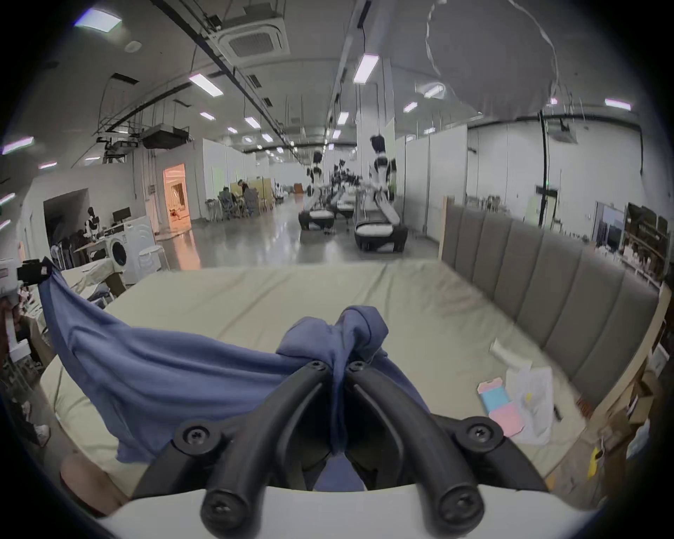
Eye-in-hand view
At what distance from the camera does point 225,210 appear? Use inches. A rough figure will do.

It's about 245 inches away.

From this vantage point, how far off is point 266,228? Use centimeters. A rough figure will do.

About 462 centimeters from the camera.

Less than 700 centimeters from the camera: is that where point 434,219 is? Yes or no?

Yes

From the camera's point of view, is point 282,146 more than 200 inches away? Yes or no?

Yes

